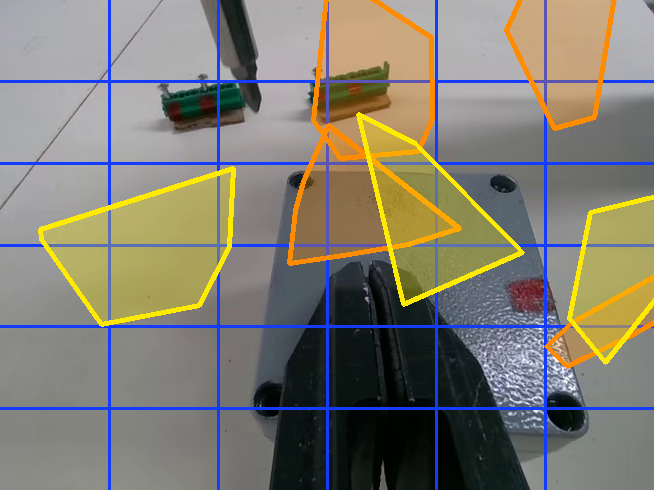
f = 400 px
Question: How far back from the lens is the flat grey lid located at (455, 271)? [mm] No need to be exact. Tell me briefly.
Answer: 106 mm from the camera.

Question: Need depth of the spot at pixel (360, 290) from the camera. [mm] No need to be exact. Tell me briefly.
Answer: I'd estimate 84 mm.

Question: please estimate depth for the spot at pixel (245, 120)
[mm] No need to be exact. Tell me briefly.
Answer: Its depth is about 245 mm.

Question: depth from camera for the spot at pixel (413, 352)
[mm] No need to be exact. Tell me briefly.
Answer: The spot at pixel (413, 352) sits about 65 mm away.

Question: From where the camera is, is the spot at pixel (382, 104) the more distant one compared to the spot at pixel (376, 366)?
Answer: yes

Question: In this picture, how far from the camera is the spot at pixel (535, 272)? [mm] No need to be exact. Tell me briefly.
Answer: The spot at pixel (535, 272) sits about 105 mm away.

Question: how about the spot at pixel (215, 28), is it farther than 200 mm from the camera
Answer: no

